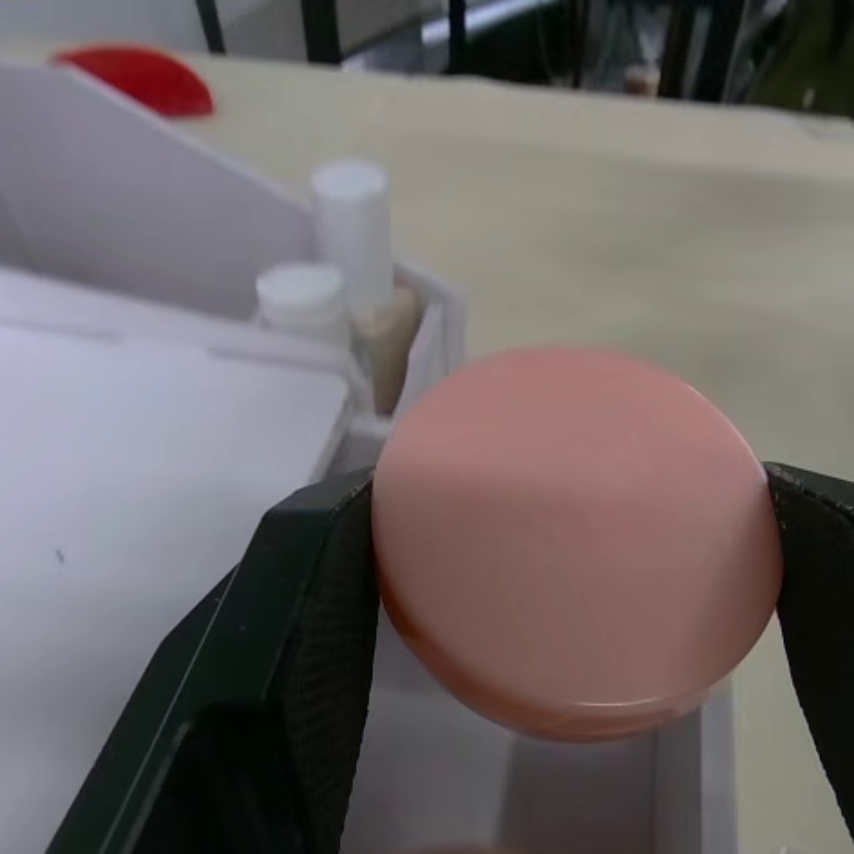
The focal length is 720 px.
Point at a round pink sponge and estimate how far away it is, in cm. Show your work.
Pixel: (574, 541)
Endpoints: (378, 571), (774, 514)
Size in pixels = √((774 - 378)² + (571 - 514)²) = 400 px
Real size ≈ 5.2 cm
Distance from the camera = focal length · real size / size in pixels = 720 · 5.2 / 400 = 9.4 cm
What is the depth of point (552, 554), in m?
0.088
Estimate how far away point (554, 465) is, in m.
0.095
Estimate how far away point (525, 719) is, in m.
0.083
